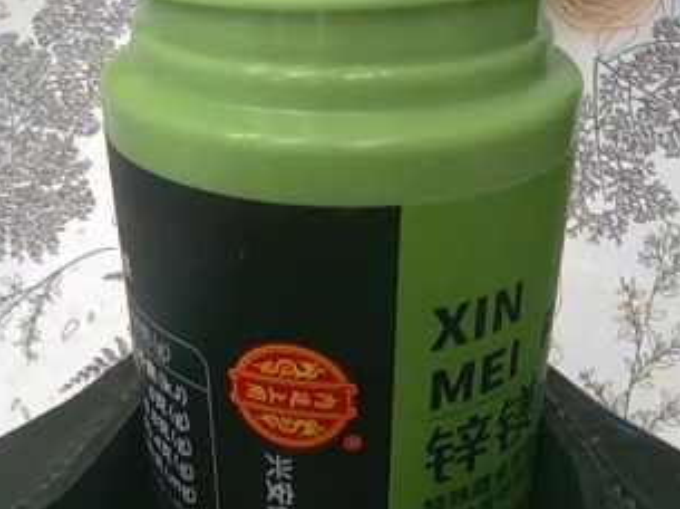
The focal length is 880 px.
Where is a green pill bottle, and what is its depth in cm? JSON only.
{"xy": [340, 90], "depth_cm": 7.1}
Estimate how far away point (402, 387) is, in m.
0.082
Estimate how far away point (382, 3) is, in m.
0.069
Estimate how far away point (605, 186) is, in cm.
28.5
